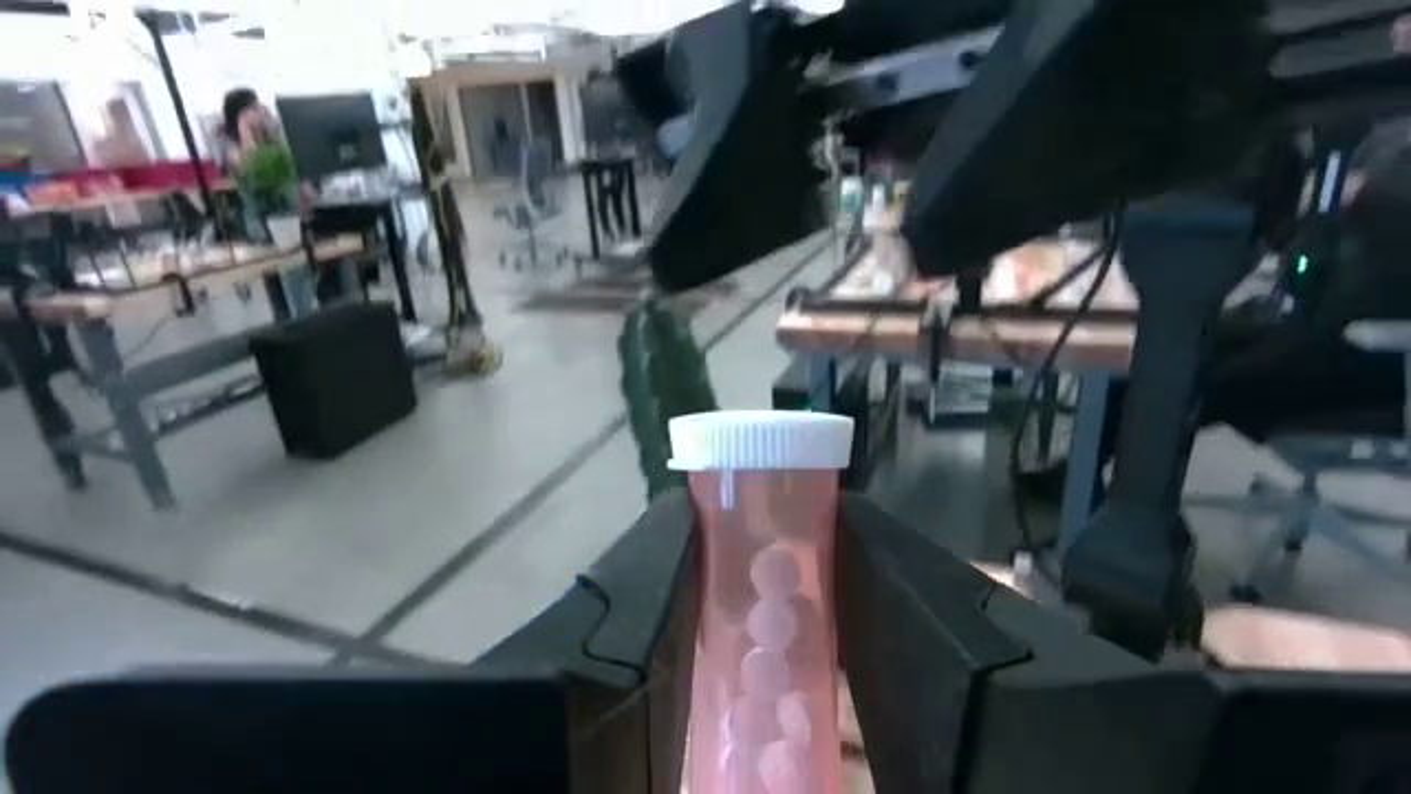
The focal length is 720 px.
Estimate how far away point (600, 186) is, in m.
5.467
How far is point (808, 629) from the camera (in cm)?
9.7
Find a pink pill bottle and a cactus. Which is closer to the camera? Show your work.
Pink pill bottle: at (761, 459), depth ≈ 9.7 cm
Cactus: at (669, 389), depth ≈ 48.3 cm
Compare the depths: 9.7 < 48.3
Closer: pink pill bottle
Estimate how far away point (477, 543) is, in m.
2.363
